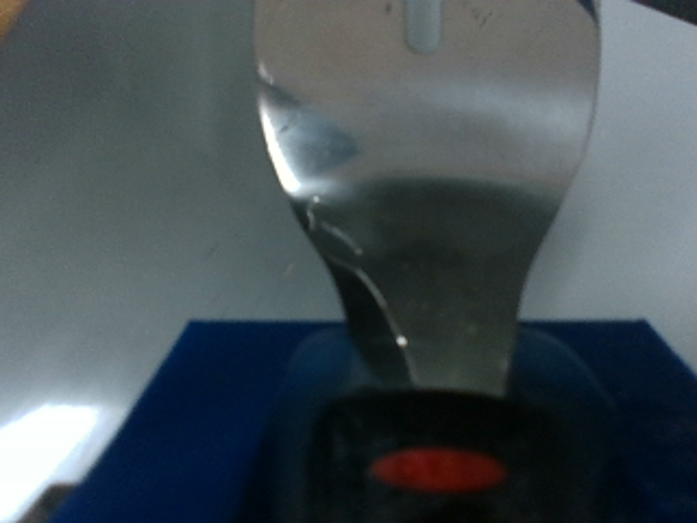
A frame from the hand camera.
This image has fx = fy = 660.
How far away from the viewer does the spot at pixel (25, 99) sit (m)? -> 0.127
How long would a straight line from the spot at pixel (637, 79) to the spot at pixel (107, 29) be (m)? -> 0.111
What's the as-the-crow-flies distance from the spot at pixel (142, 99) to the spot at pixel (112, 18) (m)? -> 0.019
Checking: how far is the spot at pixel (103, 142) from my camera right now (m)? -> 0.128
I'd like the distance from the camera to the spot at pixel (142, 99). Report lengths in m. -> 0.130
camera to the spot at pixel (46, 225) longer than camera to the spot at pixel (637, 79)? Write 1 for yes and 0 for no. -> 0
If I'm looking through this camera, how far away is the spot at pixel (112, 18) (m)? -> 0.135
